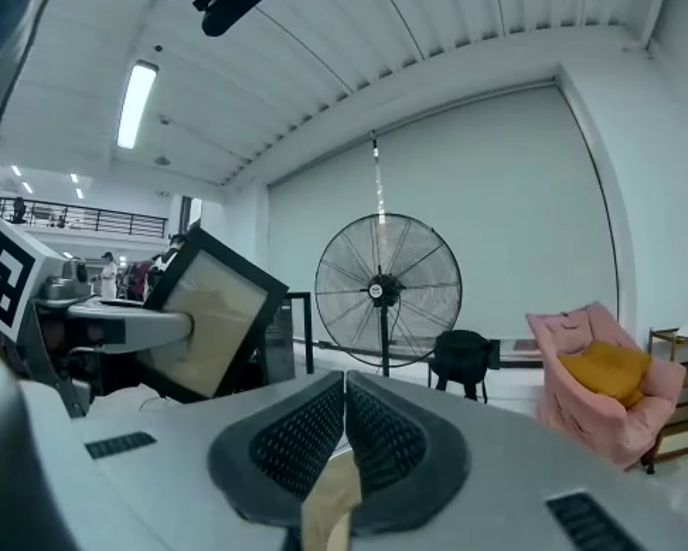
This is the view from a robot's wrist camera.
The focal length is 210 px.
how about pixel 193,177, is it farther than 5 ft from the camera -> yes
Distance from camera: which is greater, pixel 531,395 or pixel 288,269? -> pixel 288,269
how far is pixel 286,303 from pixel 193,177 in real life
Use feet. -> 10.2 ft
I need to know which is nearer the camera, pixel 289,187 or pixel 286,303. -> pixel 286,303
So how far is pixel 343,250 from pixel 200,122, in feet? -> 7.7 ft
Depth to pixel 343,250, please. Use feet. -> 3.7 ft
